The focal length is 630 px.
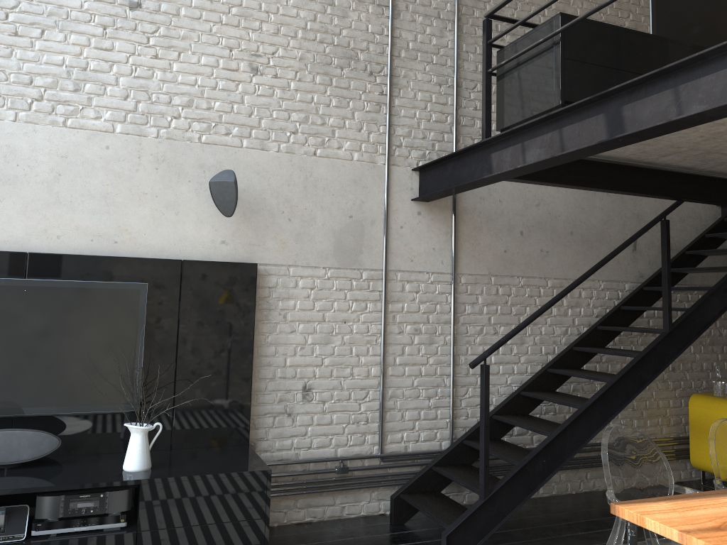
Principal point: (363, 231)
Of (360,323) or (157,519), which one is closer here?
(157,519)

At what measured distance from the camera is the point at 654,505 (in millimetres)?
2453

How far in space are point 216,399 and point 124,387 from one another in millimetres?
569

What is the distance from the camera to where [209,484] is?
3.35 metres

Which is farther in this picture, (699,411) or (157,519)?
(699,411)

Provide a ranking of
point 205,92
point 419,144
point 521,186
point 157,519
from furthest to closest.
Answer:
point 521,186 > point 419,144 > point 205,92 > point 157,519

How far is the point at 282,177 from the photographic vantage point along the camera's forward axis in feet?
14.3

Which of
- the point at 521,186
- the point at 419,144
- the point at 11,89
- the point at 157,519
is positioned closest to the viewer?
the point at 157,519

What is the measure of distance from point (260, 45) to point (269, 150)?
2.46ft

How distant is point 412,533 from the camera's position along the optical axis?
409cm

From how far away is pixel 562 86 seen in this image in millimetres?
3348

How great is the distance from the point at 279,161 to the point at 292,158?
101 millimetres

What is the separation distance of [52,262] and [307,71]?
2.12m

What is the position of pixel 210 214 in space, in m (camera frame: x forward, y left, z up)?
(4.17, 1.01, 0.11)

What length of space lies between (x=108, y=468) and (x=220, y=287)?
122 cm

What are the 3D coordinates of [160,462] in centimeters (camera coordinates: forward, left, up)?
(356, 115, -131)

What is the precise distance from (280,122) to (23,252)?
1820 mm

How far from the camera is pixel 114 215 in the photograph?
394 cm

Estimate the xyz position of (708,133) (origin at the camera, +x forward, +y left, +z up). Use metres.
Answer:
(3.49, -1.92, 0.55)

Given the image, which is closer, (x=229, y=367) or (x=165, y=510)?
(x=165, y=510)

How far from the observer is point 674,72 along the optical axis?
2630 millimetres

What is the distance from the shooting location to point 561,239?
206 inches

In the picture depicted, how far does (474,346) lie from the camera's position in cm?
484
